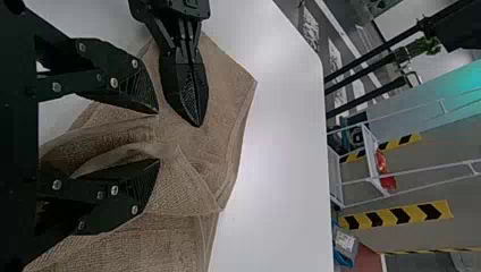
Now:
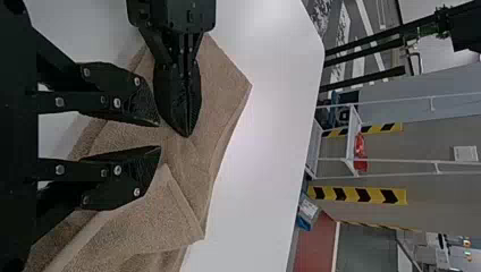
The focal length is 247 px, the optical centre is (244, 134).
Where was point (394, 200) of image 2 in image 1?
[436, 214]
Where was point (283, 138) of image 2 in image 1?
[298, 136]
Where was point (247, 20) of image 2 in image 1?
[242, 31]
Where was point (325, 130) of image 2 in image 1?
[341, 156]
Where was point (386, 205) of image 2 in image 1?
[429, 222]
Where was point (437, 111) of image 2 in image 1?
[451, 113]
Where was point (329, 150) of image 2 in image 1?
[351, 173]
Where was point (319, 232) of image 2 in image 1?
[363, 268]
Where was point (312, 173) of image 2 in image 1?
[339, 202]
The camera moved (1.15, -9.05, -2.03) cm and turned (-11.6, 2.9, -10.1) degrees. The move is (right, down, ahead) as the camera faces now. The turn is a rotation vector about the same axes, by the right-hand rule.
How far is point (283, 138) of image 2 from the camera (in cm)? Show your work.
In image 1: (298, 136)
Lens distortion: small
With the camera's turn undone = (298, 136) rotated by (11.6, -2.9, 10.1) degrees = (289, 94)
Parallax in y = 94 - 138 = -44 px
Pixels from centre = 94 - 134 = -40 px
Depth = (focal length · move down - pixels from centre · move ahead) / parallax = (247 · (-9.05) - (-40) · (-2.03)) / (-44) = (-2235.35 - 81.2) / (-44) = -2316.55 / (-44) = 52.6 cm
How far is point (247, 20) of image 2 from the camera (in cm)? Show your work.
In image 1: (242, 31)
Lens distortion: small
With the camera's turn undone = (242, 31) rotated by (11.6, -2.9, 10.1) degrees = (254, -34)
Parallax in y = -34 - 20 = -54 px
Pixels from centre = -34 - 134 = -168 px
Depth = (focal length · move down - pixels from centre · move ahead) / parallax = (247 · (-9.05) - (-168) · (-2.03)) / (-54) = (-2235.35 - 341.04) / (-54) = -2576.39 / (-54) = 47.7 cm
